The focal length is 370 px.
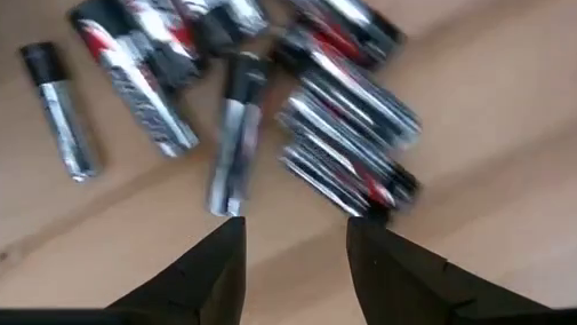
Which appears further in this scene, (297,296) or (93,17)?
(297,296)

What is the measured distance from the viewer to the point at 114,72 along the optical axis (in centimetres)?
10.4

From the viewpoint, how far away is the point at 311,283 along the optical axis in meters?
0.138

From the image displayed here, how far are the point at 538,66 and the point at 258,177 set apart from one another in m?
0.096

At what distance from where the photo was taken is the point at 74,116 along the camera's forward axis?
0.372 ft

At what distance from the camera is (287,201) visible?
5.08 inches

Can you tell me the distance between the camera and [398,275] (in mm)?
75

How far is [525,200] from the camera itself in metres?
0.134

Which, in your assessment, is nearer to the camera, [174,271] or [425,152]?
[174,271]

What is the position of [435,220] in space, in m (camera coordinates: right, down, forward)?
(0.052, 0.020, 0.134)

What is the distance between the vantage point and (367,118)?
0.112 meters

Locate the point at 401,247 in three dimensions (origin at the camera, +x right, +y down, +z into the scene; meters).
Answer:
(0.025, 0.019, 0.084)

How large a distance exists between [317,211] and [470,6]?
8.0 centimetres

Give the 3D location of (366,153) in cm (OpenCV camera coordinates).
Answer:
(2.4, -0.3, 11.6)

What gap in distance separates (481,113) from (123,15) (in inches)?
4.51

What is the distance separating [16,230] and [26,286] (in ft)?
0.077

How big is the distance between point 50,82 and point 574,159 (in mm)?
172

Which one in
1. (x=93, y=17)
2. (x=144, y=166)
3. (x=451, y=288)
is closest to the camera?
(x=451, y=288)

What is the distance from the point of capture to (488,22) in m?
0.118

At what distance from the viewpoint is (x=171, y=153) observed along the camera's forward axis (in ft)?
0.367

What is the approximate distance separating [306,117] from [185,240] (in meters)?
0.063

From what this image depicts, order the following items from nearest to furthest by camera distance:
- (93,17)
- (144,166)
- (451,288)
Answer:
(451,288) → (93,17) → (144,166)

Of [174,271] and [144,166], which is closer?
[174,271]
